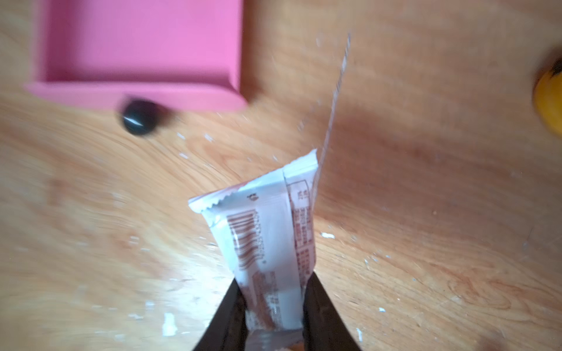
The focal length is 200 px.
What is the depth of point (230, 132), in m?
0.185
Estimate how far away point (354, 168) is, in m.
0.172
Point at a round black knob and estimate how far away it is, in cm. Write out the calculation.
Location: (141, 112)
Endpoints: (137, 135), (143, 100)
Apparent span = √((143 - 137)² + (135 - 100)²) = 36 px
Physical span ≈ 2.8 cm
Distance = focal length · physical span / apparent span = 200 · 2.8 / 36 = 15.6 cm
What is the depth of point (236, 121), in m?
0.185
